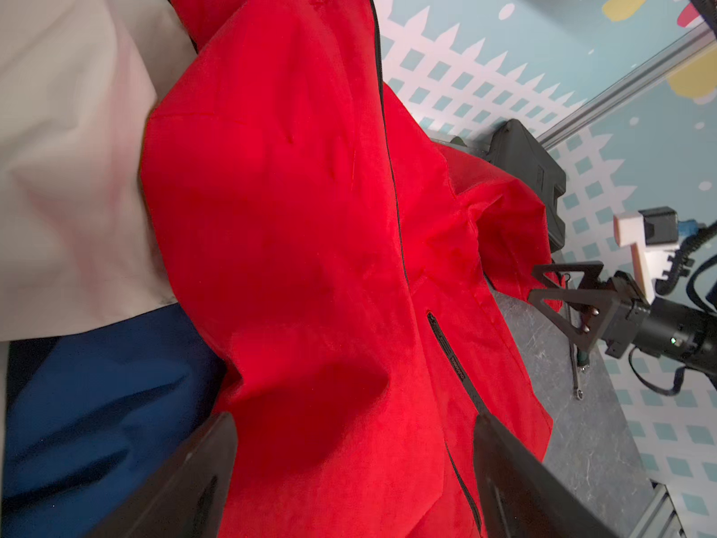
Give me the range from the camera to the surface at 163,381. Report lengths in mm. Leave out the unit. 172
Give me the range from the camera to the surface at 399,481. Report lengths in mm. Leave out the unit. 155
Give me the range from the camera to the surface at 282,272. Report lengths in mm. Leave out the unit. 184
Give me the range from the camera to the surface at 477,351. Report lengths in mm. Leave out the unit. 441
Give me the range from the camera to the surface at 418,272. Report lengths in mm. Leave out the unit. 441
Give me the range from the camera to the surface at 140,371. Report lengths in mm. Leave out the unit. 165
